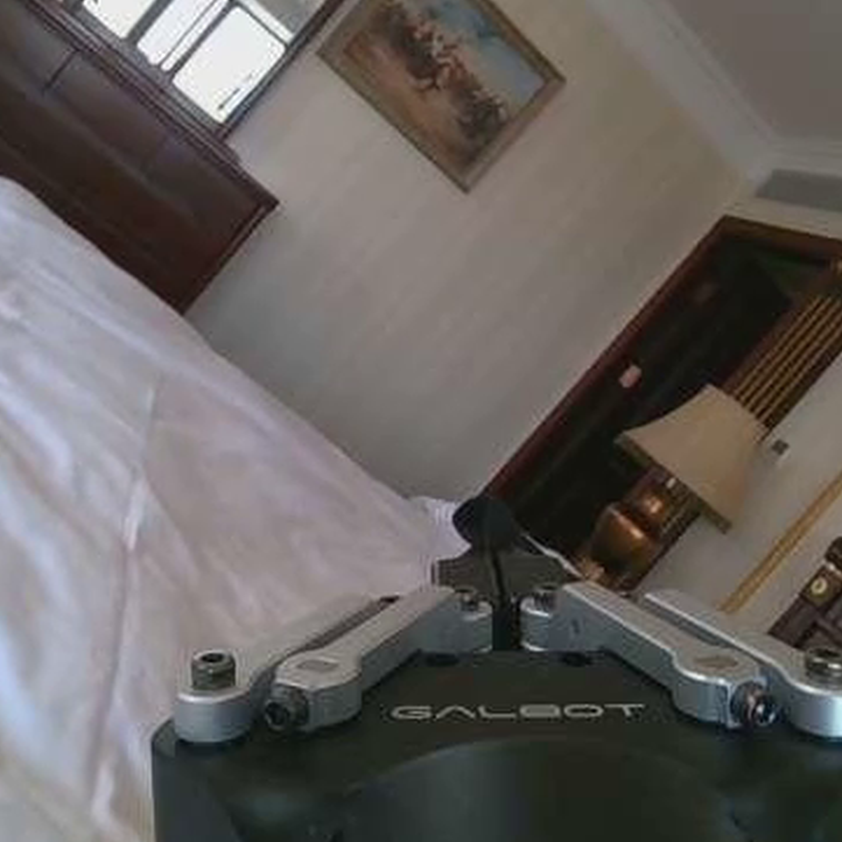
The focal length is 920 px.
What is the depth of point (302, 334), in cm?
369.9
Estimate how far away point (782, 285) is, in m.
3.789
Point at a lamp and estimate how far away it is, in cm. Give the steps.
Location: (698, 448)
Opposite edges: (645, 572), (710, 387)
Size in the image = sqrt((710 - 645)**2 + (572 - 387)**2) = 196 px
Real size ~ 60.9 cm
Depth = focal length * real size / size in the image = 920 * 60.9 / 196 = 285.9 cm
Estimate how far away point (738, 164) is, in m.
4.026
